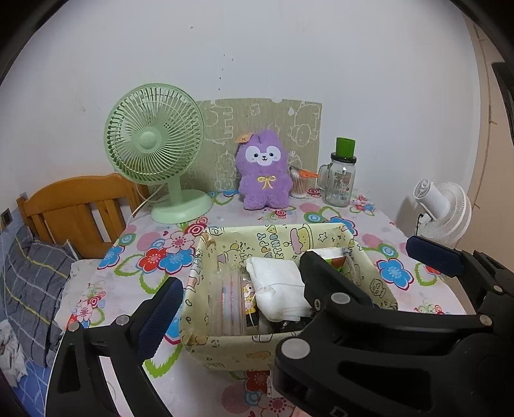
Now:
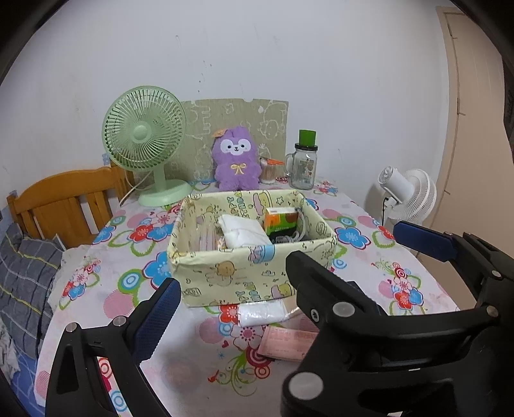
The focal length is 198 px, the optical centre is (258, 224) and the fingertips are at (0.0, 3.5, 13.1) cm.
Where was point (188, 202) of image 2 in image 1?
[207, 239]
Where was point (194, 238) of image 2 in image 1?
[215, 288]
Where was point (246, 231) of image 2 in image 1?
[283, 286]
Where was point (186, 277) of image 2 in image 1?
[207, 355]
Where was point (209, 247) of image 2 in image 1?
[234, 304]
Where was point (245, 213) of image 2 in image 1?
[279, 251]
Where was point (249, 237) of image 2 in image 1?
[288, 296]
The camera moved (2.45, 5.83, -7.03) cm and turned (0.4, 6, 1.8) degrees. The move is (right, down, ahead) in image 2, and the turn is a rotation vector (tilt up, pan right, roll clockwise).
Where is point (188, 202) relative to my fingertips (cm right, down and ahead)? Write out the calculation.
Same point in image 1: (207, 239)
Lens distortion: small
Without the rotation = (207, 239) rotated by (-0.4, -6, -1.8) degrees = (185, 243)
Parallax in y = 243 - 202 = 41 px
Pixels from centre = 243 - 224 = 19 px
Depth = (focal length * move down - pixels from centre * move ahead) / parallax = (198 * 5.83 - 19 * (-7.03)) / 41 = (1154.34 - (-133.57)) / 41 = 1287.91 / 41 = 31.4 cm
Right of the camera ~ -11.7 cm
Down from the camera ~ -3.7 cm
From the fingertips = (right, down, depth) - fingertips = (-11.7, -3.7, 31.4) - (0.0, 3.5, 13.1) = (-11.7, -7.2, 18.3) cm
Is that point where the fingertips would close? no
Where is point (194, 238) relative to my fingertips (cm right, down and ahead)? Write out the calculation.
Same point in image 1: (215, 288)
Lens distortion: small
Without the rotation = (215, 288) rotated by (-0.4, -6, -1.8) degrees = (195, 293)
Parallax in y = 293 - 238 = 55 px
Pixels from centre = 293 - 224 = 69 px
Depth = (focal length * move down - pixels from centre * move ahead) / parallax = (198 * 5.83 - 69 * (-7.03)) / 55 = (1154.34 - (-485.07)) / 55 = 1639.41 / 55 = 29.8 cm
Right of the camera ~ -10.0 cm
Down from the camera ~ 2.2 cm
From the fingertips = (right, down, depth) - fingertips = (-10.0, 2.2, 29.8) - (0.0, 3.5, 13.1) = (-10.0, -1.3, 16.7) cm
Is that point where the fingertips would close? no
